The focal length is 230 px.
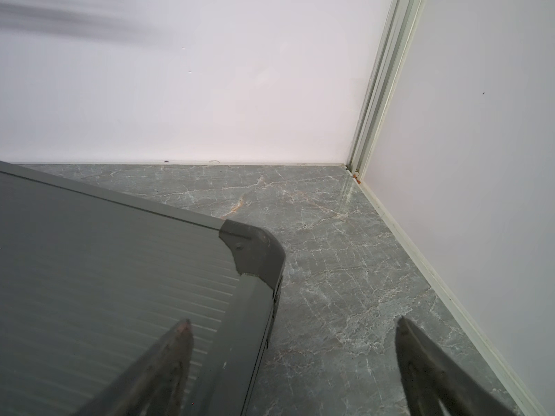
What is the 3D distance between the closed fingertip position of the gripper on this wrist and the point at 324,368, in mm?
138

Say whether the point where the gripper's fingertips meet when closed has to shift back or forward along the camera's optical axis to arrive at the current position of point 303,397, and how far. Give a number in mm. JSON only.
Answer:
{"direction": "forward", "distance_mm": 90}

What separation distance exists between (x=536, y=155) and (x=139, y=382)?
354 millimetres

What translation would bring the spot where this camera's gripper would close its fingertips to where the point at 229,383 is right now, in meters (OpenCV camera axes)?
(-0.028, 0.024, 0.010)

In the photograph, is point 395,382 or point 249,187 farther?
point 249,187

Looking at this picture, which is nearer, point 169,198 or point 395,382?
point 395,382

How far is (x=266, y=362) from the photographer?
0.203 metres

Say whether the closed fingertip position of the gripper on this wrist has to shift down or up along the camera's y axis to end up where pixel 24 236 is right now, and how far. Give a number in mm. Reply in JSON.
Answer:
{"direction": "up", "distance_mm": 32}

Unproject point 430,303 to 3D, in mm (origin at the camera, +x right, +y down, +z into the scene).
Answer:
(176, 102, 259)

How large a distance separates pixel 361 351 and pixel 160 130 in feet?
1.378

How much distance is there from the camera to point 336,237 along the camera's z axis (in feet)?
1.055

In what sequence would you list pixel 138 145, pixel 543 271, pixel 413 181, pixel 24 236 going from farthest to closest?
pixel 138 145 > pixel 413 181 > pixel 543 271 > pixel 24 236

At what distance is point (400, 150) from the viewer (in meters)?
0.400

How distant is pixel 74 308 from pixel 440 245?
0.395 m

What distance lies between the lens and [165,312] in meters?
0.130

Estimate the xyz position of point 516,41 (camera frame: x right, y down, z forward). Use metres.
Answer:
(0.260, -0.168, 0.233)

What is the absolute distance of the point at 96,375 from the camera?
0.352 ft

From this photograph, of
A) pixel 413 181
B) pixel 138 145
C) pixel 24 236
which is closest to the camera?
pixel 24 236

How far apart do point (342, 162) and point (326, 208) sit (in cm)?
20.0

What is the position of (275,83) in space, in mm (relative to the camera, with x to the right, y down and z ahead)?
(-2, -205, 410)

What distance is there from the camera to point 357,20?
1.248ft

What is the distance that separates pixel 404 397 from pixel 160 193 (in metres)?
0.361

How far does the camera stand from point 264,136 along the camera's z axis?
0.454 meters

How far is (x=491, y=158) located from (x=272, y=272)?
296 mm

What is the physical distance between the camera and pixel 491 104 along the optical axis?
25.9cm

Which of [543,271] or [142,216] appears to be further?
[543,271]

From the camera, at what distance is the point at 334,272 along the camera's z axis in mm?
277
